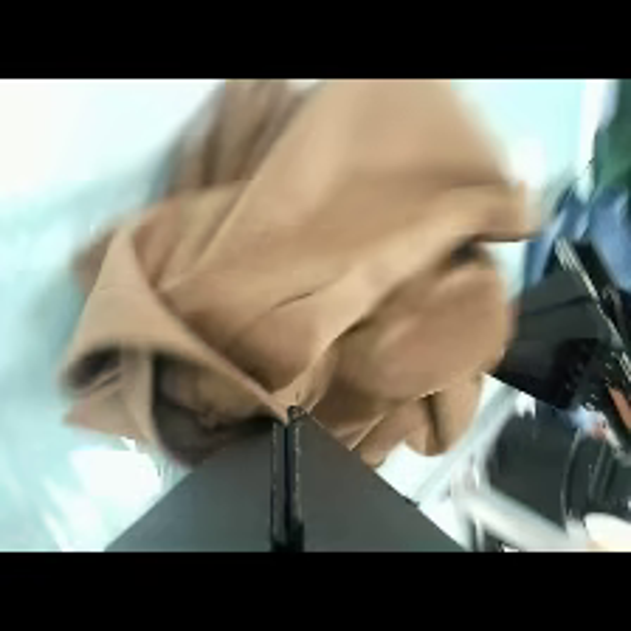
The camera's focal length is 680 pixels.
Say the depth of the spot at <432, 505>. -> 0.589m
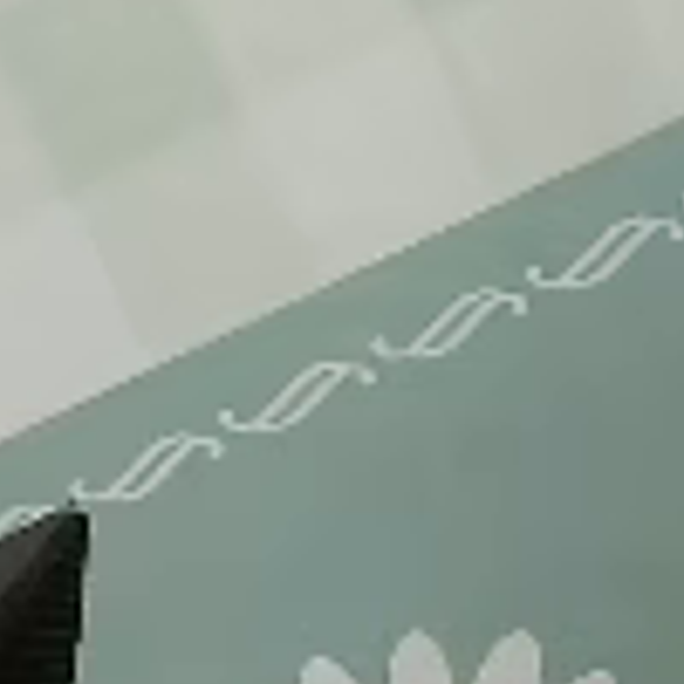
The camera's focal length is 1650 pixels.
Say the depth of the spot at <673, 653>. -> 0.350m
